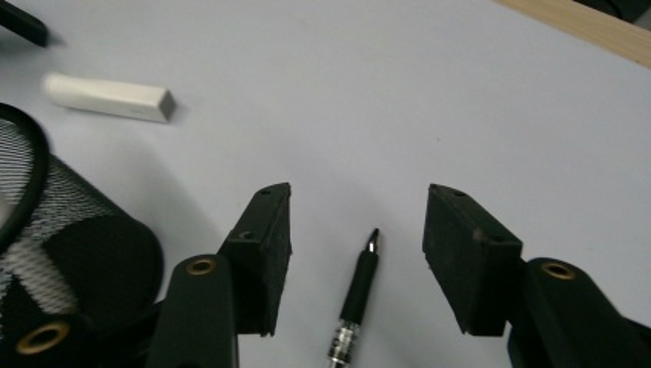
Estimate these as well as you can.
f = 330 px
What depth would a depth sensor at the camera report for point (650,250) (cm)? Return JSON.
Answer: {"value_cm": 19.1}
closest to cam between point (185,22) and point (516,181)? Return JSON.
Answer: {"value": "point (516,181)"}
Tell me how far into the scene the pen at (353,295) sits, measured from the camera. Measure in cm. Return JSON.
Answer: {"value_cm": 17.3}
Is point (452,62) less than 50 cm away from where the picture was taken? Return JSON.
Answer: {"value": true}
